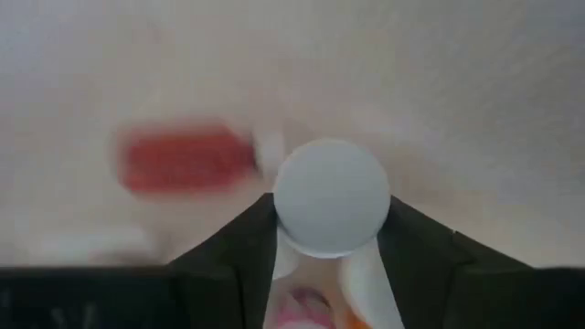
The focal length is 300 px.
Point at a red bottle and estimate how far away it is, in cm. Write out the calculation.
Position in the image: (184, 163)
Edges: (117, 163), (255, 153)
Size in the image = sqrt((255 - 117)^2 + (163 - 153)^2) = 138 px
Real size: about 10.0 cm
Depth = focal length * real size / size in the image = 300 * 10.0 / 138 = 21.7 cm
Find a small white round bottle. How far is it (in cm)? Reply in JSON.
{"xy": [331, 196], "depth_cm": 9.1}
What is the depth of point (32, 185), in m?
0.212
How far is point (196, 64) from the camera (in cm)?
21.9
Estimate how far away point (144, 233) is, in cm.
20.4
